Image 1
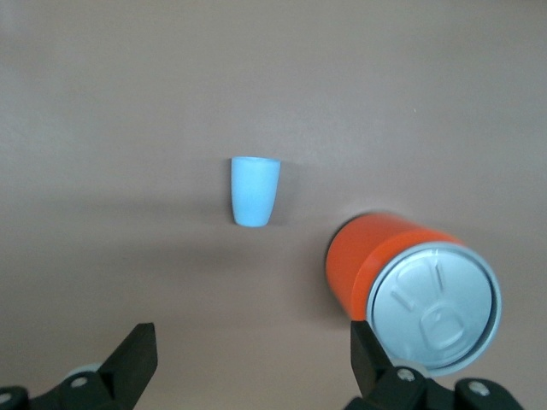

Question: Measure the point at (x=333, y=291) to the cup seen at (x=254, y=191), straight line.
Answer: 23.9 cm

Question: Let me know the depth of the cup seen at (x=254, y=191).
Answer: 50.8 cm

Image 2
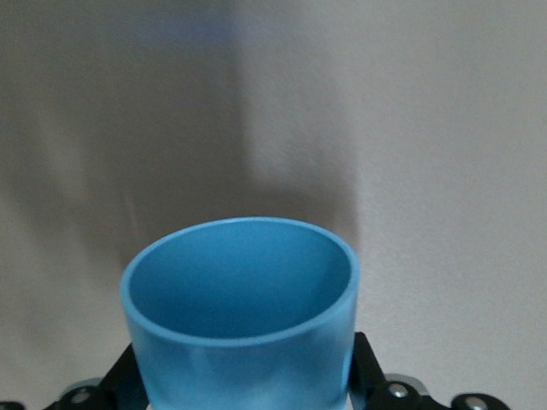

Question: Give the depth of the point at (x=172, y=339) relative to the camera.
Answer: 10.3 cm

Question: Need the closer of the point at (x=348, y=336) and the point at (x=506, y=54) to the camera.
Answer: the point at (x=348, y=336)

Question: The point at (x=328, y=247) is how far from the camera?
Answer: 14.9 cm

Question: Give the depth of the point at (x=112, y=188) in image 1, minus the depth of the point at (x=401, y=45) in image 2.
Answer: 39.4 cm

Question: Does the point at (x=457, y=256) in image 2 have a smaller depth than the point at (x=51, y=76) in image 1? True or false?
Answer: true

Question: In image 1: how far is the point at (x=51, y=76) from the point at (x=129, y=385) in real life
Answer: 58.9 cm

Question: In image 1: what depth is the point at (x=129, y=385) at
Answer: 12.3 cm

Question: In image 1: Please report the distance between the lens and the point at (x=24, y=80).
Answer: 53.6 cm

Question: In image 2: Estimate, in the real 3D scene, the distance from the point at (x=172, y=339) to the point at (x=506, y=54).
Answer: 17.9 cm

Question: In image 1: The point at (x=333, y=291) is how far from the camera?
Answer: 59.5 cm

